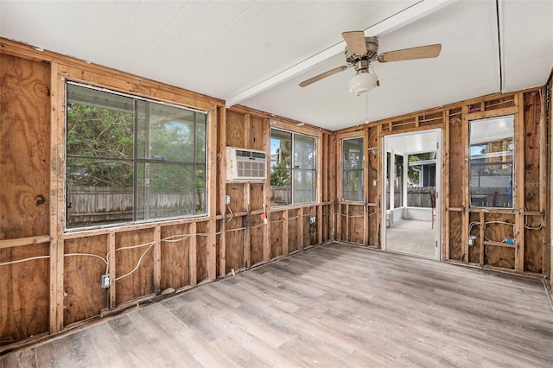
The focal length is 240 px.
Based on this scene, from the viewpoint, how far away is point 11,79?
2.18 m

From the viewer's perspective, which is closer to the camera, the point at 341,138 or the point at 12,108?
the point at 12,108

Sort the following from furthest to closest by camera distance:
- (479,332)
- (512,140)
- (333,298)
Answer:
1. (512,140)
2. (333,298)
3. (479,332)

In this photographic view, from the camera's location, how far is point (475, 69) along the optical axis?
283cm

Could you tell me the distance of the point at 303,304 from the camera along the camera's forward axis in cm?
281

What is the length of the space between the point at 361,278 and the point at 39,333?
3717 millimetres

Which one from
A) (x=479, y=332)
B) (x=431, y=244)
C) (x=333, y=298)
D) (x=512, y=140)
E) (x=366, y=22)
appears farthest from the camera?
(x=431, y=244)

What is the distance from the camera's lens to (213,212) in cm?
354

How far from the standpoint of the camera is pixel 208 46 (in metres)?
2.22

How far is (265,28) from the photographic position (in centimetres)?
197

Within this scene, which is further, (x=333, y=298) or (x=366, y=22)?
(x=333, y=298)

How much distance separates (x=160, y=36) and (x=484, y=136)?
4804mm

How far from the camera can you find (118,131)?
2.77m

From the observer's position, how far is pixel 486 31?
2080 mm

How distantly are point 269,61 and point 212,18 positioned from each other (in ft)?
2.59

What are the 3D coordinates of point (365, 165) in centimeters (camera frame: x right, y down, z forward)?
(197, -41, 530)

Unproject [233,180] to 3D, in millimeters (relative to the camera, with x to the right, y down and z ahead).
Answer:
(-661, -47, 3729)

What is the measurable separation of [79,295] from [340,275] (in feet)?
10.7

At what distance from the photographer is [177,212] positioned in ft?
10.8

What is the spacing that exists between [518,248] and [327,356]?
11.9 feet

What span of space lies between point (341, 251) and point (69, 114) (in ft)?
15.6

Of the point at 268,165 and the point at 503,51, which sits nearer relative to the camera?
the point at 503,51

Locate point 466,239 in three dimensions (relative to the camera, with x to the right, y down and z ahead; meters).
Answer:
(3.18, 0.94, 4.05)
